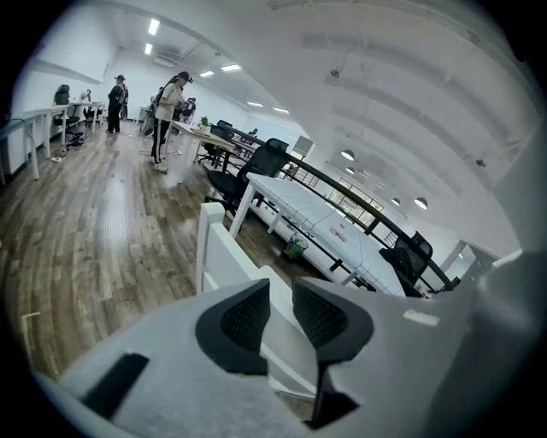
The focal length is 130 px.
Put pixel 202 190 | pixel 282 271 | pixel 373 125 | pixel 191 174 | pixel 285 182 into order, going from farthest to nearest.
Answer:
pixel 373 125 > pixel 191 174 > pixel 202 190 > pixel 282 271 > pixel 285 182

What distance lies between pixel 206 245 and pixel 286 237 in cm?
160.9

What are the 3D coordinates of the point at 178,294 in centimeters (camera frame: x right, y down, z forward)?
(-65.6, 51.2, 66.0)

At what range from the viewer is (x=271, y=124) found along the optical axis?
4.99 m

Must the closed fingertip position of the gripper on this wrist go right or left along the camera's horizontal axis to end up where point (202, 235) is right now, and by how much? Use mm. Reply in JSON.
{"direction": "left", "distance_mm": 124}

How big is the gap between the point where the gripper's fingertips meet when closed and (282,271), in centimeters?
132.3

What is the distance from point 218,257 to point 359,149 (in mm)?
6038

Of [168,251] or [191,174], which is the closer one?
[168,251]

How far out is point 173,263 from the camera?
2.642 ft

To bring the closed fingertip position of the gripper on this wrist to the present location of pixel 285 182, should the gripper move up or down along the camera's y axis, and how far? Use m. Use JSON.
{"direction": "up", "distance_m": 0.381}

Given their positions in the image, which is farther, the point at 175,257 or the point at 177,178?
the point at 177,178

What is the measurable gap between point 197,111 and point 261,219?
5552 millimetres

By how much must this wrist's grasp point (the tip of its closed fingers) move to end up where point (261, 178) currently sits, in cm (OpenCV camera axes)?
(-12.2, -33.2, 78.3)

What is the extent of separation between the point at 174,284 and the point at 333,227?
3.751ft

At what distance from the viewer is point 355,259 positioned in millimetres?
568

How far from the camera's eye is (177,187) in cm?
155.4

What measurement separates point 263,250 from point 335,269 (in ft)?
3.42

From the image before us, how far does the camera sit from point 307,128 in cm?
433.0

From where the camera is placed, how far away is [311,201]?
3.575 ft

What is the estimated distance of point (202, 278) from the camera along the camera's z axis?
0.23 meters

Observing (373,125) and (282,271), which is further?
(373,125)

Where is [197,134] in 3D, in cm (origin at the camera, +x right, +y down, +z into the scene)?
(-107.1, -112.1, 141.4)

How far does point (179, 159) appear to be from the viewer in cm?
233.7

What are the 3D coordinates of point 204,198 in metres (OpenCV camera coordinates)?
(-1.038, -0.280, 1.704)

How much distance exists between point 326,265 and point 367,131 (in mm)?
4715

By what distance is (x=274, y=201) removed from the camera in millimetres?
789

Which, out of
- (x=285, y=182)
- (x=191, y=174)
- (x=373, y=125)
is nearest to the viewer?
(x=285, y=182)
